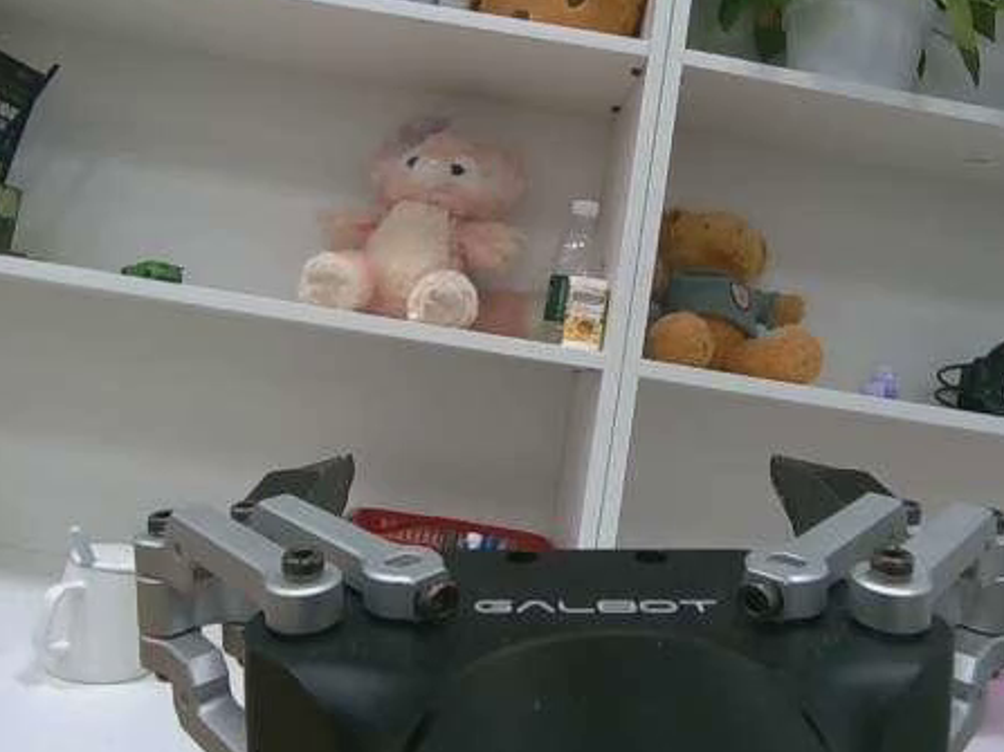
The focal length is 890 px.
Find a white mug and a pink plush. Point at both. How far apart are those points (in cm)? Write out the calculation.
White mug: pixel (93, 618), depth ≈ 73.0 cm
Pink plush: pixel (416, 239), depth ≈ 103.4 cm
Difference across the image ≈ 40.3 cm
Depth difference = 103.4 - 73.0 = 30.4 cm
Straight-line distance = sqrt(difference across the image^2 + depth difference^2) = sqrt(40.3^2 + 30.4^2) = 50.5 cm
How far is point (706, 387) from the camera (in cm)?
93.2
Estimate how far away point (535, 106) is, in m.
1.199
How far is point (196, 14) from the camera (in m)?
1.043
